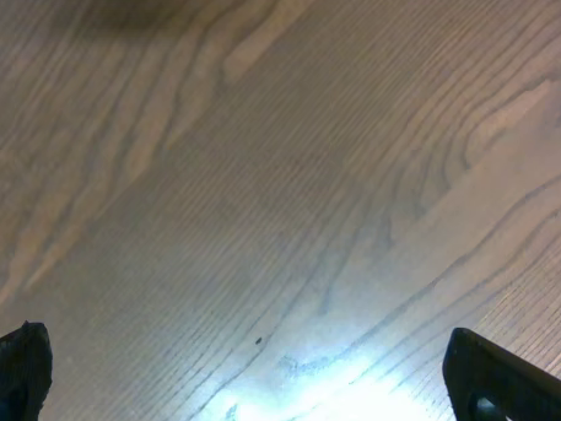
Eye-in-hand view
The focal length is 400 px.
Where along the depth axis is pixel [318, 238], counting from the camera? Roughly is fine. Around 32 cm.
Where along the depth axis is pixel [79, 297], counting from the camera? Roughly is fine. Around 30 cm.
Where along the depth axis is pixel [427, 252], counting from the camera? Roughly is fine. Around 33 cm.
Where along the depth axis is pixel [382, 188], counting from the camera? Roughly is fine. Around 32 cm.
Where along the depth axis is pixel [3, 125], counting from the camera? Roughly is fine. Around 28 cm.
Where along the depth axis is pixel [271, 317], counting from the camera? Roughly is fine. Around 32 cm.
